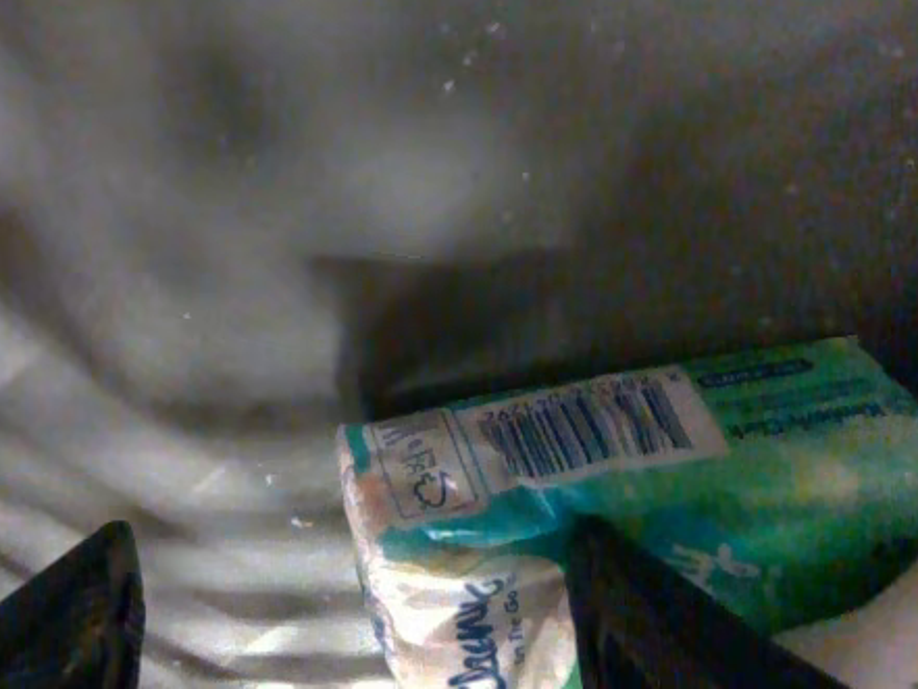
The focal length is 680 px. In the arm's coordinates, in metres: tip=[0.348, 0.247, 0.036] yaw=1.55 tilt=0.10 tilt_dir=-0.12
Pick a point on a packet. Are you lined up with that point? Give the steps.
Packet: at (767, 463)
Spot straight below the gripper: (354, 555)
Gap right in the image ≈ 0.051 m
Gap up in the image ≈ 0.022 m
Image right, in the arm's axes = (cos(yaw), sin(yaw)) = (cos(1.55), sin(1.55)) = (0.021, 1.000)
Image up, in the arm's axes = (-sin(yaw), cos(yaw)) = (-1.000, 0.021)
Move = gap right × image right + gap up × image up = 0.051 × (0.021, 1.000) + 0.022 × (-1.000, 0.021) = (-0.021, 0.051) m
New position = tip + move = (0.348, 0.247) + (-0.021, 0.051) = (0.327, 0.298) m
Length of the move = √((-0.021)² + 0.051²) = 0.055 m
Lined up (within 0.02 m)? 0.055 ≥ 0.02, so no
